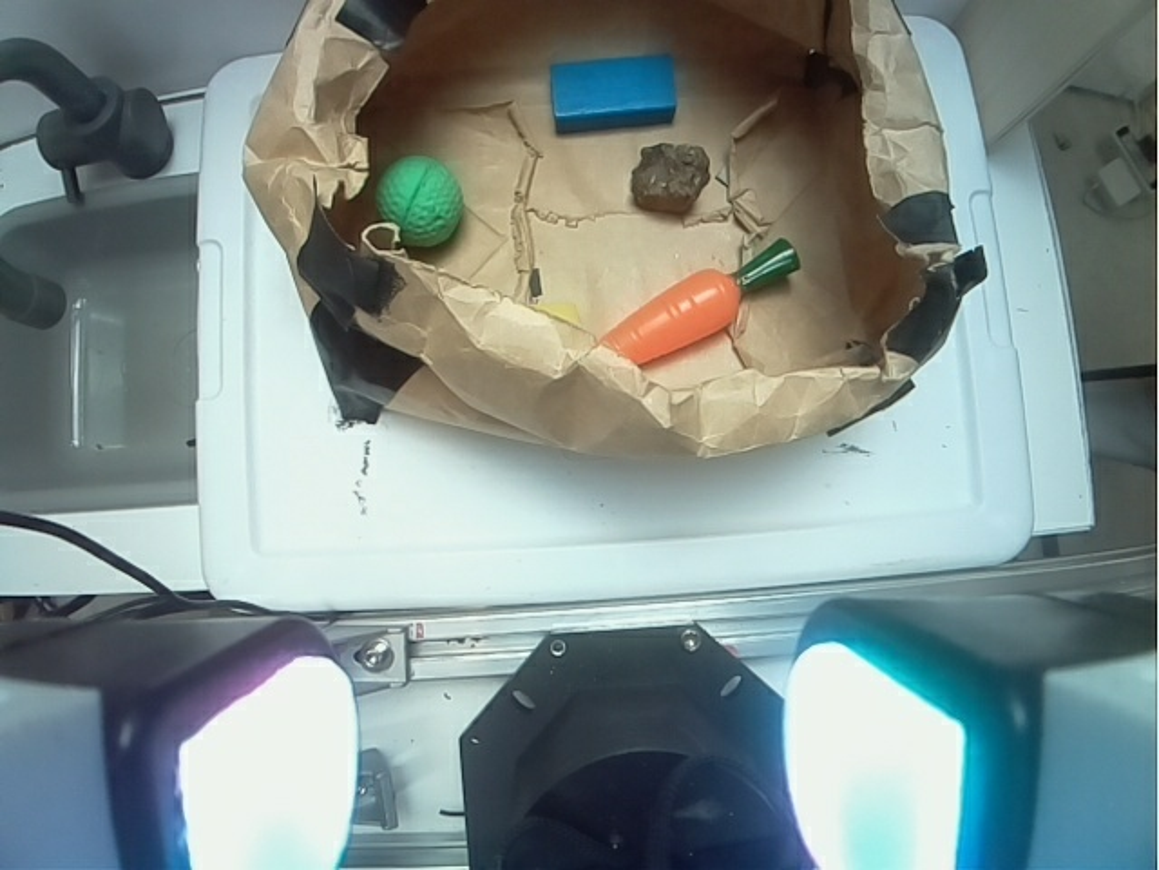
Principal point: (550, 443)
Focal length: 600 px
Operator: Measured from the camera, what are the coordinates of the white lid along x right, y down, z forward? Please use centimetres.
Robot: (2.5, 3.2, 29.6)
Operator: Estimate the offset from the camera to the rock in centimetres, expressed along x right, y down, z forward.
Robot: (5.9, -13.0, 28.7)
